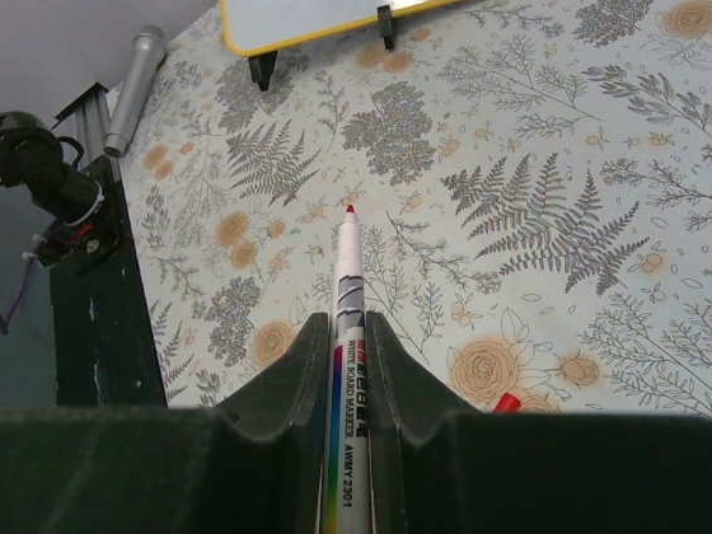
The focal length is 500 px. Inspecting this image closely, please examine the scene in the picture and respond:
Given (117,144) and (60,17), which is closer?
(117,144)

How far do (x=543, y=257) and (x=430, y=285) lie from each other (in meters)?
0.080

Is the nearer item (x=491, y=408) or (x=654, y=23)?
(x=491, y=408)

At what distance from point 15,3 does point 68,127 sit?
185 millimetres

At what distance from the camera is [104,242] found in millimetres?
574

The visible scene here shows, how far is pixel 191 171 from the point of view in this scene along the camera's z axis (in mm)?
577

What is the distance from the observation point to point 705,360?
26.8cm

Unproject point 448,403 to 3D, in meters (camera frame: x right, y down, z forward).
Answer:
(0.016, 0.023, 0.085)

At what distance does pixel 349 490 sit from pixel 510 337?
0.804 feet

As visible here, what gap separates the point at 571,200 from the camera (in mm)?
348

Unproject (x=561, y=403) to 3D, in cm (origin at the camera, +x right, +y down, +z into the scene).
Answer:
(11.9, 7.9, 29.0)

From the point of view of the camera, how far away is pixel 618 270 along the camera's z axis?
31.1 cm

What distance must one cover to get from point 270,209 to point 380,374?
1.316ft

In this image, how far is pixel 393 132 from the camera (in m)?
0.459

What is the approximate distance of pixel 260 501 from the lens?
0.053 m

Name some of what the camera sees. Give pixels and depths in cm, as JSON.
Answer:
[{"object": "whiteboard marker", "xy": [349, 261], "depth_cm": 16.0}, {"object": "grey cylinder", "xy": [134, 70], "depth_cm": 70.9}]

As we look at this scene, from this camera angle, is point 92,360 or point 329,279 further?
point 92,360

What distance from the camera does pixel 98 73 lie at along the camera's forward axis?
2.642ft
